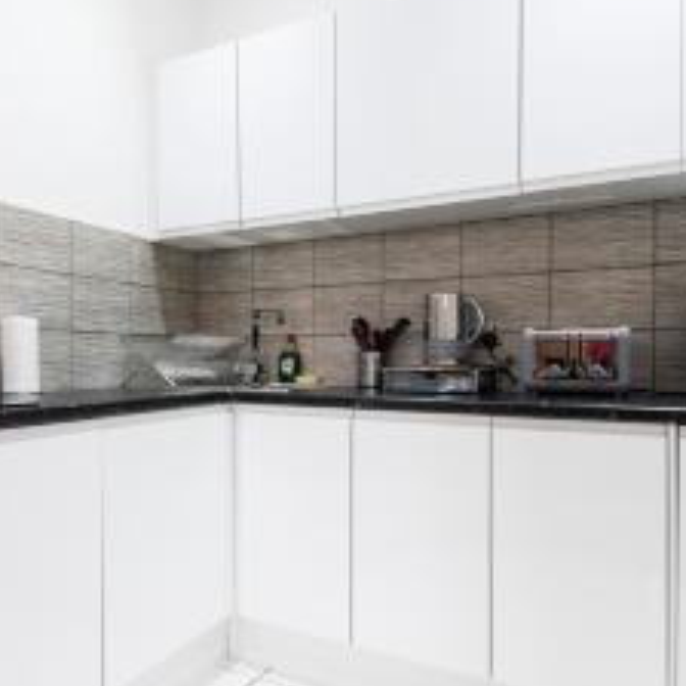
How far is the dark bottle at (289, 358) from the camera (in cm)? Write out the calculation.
Edge pixels: (290, 334), (290, 383)
Physical span ~ 19.3 cm
Apparent span = 383 - 334 = 49 px
Focal length ~ 630 px
Distance from the camera = focal length * physical span / apparent span = 630 * 19.3 / 49 = 248.1 cm
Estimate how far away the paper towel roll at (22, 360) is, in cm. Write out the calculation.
Edge pixels: (18, 314), (20, 396)
Physical span ~ 23.4 cm
Apparent span = sqrt((20 - 18)**2 + (396 - 314)**2) = 82 px
Distance from the camera = focal length * physical span / apparent span = 630 * 23.4 / 82 = 179.8 cm
